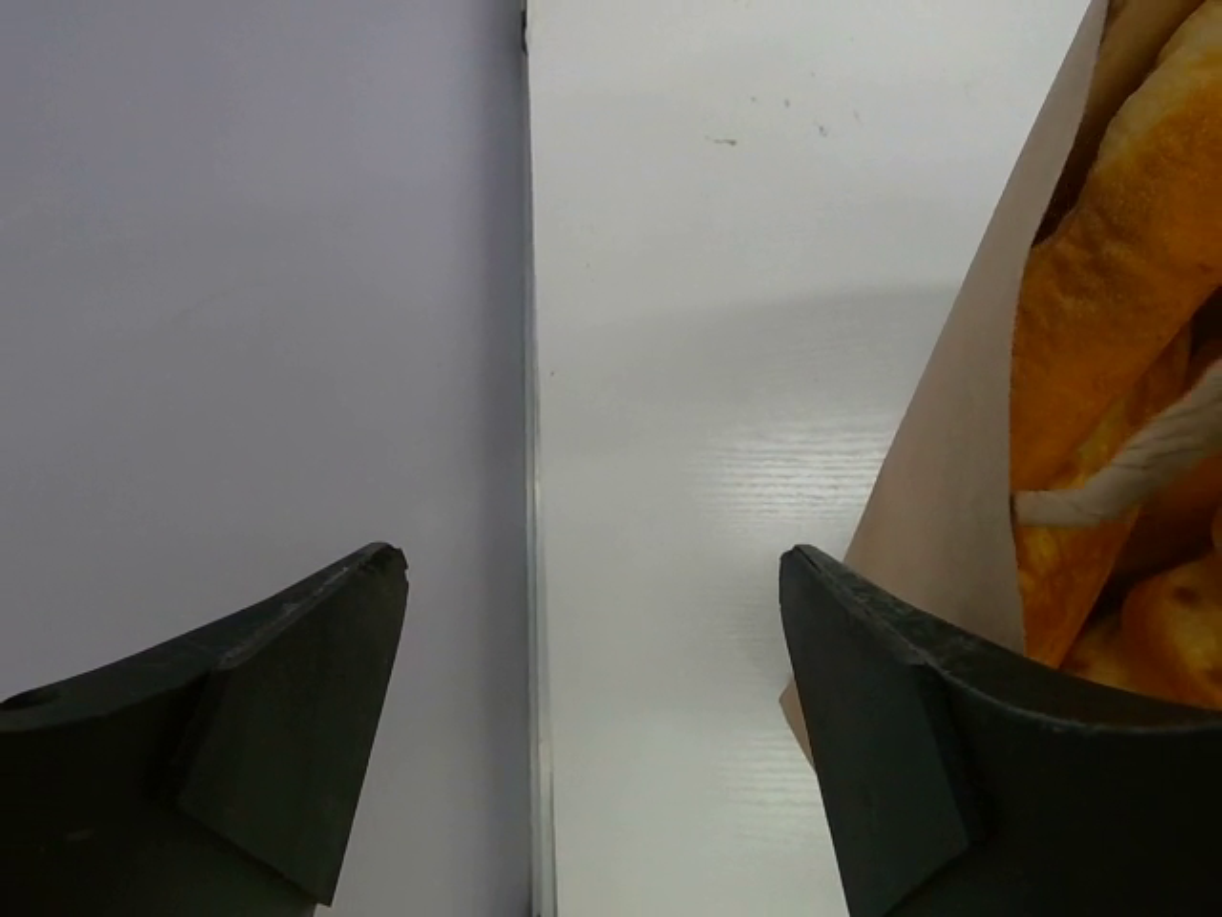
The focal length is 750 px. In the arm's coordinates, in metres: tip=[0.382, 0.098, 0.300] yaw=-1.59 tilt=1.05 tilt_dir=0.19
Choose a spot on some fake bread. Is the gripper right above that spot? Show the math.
Fake bread: at (1127, 268)
Where the gripper would land: (784, 554)
Gap right in the picture ≈ 0.118 m
Gap up in the picture ≈ 0.072 m
Picture right, in the arm's axes = (cos(yaw), sin(yaw)) = (cos(-1.59), sin(-1.59)) = (-0.019, -1.000)
Picture up, in the arm's axes = (-sin(yaw), cos(yaw)) = (1.000, -0.019)
Move = gap right × picture right + gap up × picture up = 0.118 × (-0.019, -1.000) + 0.072 × (1.000, -0.019) = (0.070, -0.119) m
New position = tip + move = (0.382, 0.098) + (0.070, -0.119) = (0.452, -0.021) m
Length of the move = √(0.070² + (-0.119)²) = 0.138 m
Lined up (within 0.02 m)? 0.138 ≥ 0.02, so no
